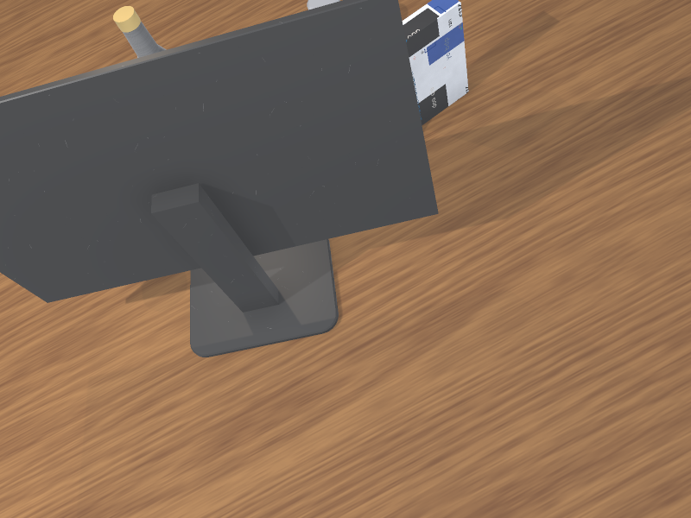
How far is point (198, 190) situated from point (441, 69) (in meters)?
0.451

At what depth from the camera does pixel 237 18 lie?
48.68 inches

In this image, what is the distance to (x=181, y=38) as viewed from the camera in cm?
124.7

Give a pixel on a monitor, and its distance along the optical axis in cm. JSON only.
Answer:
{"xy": [219, 170], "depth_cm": 67.1}

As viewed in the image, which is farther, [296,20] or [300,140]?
[300,140]

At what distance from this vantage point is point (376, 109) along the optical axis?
61.9 cm

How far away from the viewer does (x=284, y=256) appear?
93.7 cm

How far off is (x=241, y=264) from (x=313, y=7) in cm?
46.1

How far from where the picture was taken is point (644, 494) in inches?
27.32

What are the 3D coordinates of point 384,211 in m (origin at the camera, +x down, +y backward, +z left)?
(-0.059, -0.775, -0.048)

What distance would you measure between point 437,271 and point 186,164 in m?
0.387

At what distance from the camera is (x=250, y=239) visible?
793mm

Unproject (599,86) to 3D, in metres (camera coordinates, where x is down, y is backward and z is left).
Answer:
(-0.264, -0.964, -0.389)

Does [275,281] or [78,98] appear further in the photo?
[275,281]

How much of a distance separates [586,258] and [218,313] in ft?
1.702

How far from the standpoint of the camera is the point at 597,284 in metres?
0.818

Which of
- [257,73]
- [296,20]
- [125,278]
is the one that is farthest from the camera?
[125,278]

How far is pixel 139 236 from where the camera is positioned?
0.758 metres
